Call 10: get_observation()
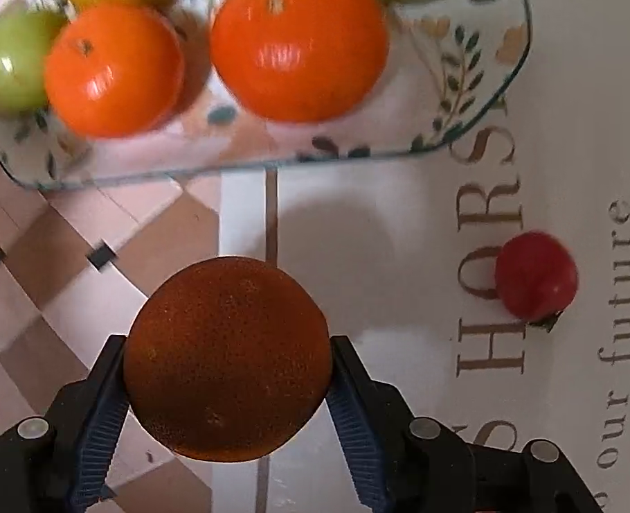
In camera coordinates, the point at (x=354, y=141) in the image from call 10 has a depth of 14.7 cm.
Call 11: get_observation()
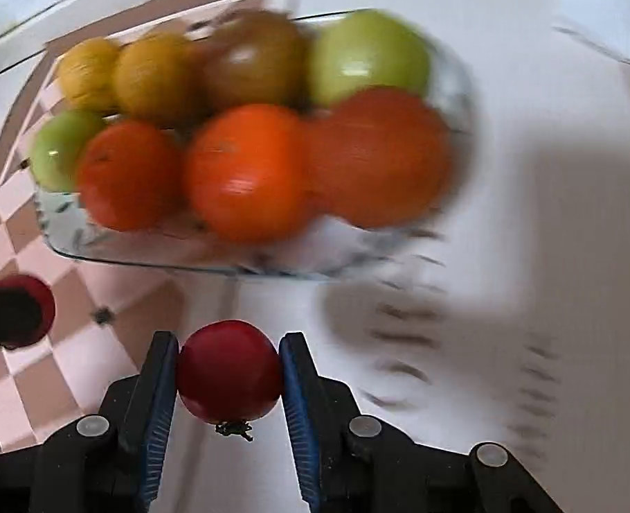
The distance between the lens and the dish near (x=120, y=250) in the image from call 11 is 22.6 cm.
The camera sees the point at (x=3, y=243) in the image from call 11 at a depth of 29.7 cm.
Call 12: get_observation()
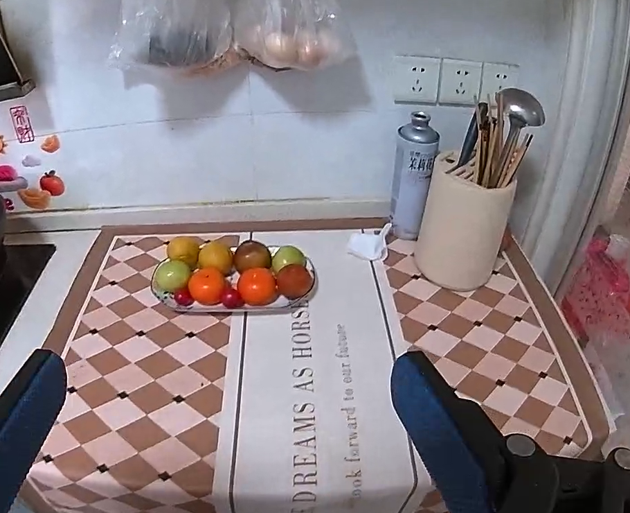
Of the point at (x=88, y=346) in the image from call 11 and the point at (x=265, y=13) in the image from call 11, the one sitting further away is the point at (x=88, y=346) in the image from call 11.
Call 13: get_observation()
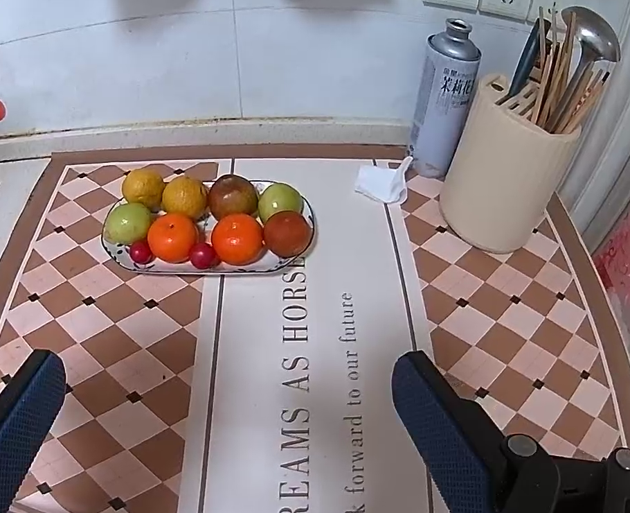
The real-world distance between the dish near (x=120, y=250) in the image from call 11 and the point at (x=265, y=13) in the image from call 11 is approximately 15.3 cm.
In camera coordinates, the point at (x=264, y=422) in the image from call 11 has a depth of 18.7 cm.
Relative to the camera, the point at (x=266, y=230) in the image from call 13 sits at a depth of 50.0 cm.
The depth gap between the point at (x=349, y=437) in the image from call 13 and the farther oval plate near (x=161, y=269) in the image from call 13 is 8.7 cm.
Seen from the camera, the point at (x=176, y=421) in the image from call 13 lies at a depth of 40.6 cm.
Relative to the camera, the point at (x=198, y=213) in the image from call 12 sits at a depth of 86.6 cm.
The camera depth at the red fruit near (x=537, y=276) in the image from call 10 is 13.2 cm.
